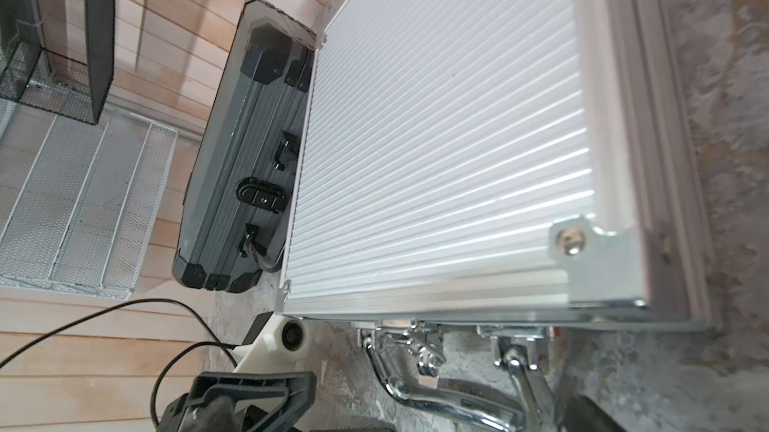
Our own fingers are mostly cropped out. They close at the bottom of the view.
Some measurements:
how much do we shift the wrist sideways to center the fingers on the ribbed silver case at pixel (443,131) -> Roughly 1.4 centimetres right.
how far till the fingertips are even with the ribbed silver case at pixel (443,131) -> Around 7.0 centimetres forward.
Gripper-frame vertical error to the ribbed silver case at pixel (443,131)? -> Shift 5.8 centimetres up to line up.
